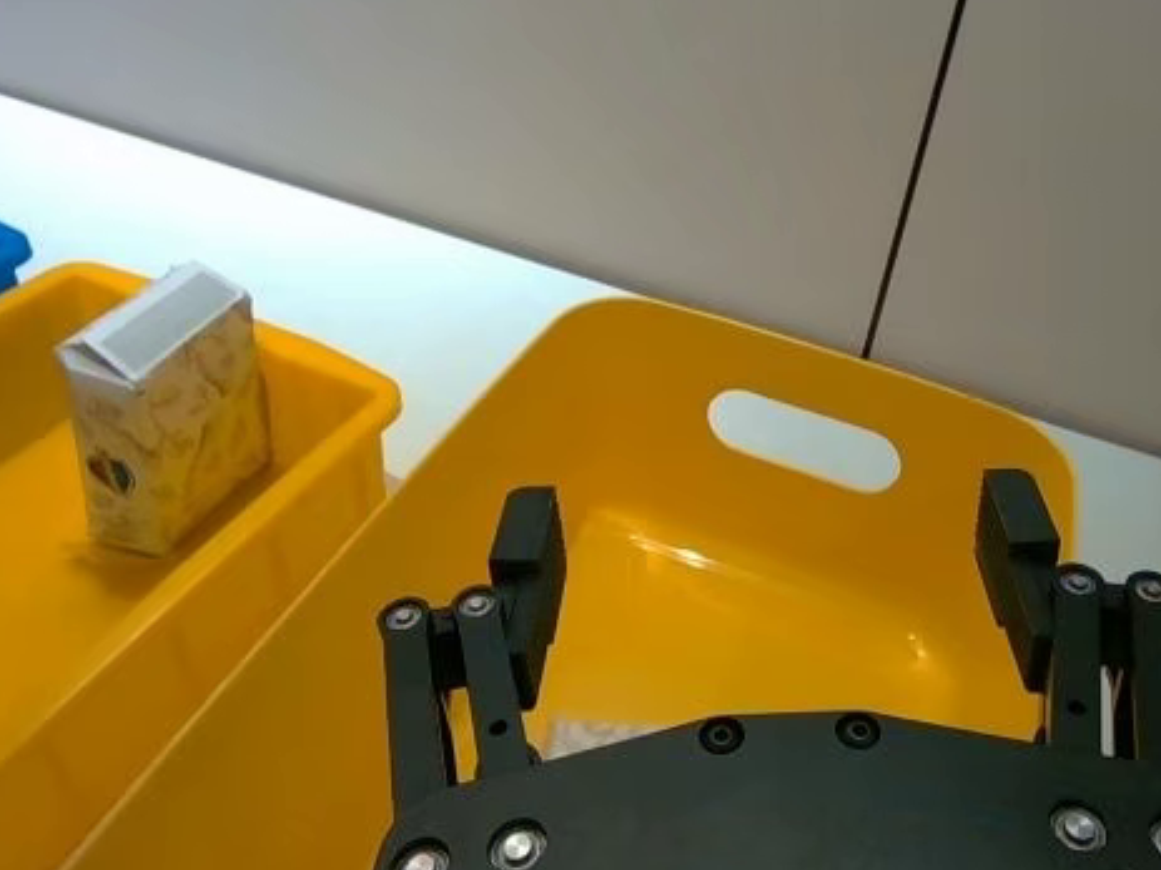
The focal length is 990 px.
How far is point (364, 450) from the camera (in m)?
0.39
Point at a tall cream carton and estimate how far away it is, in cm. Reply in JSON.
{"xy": [166, 409], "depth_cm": 35.5}
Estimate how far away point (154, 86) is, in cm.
63.3
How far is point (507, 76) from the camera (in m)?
0.55
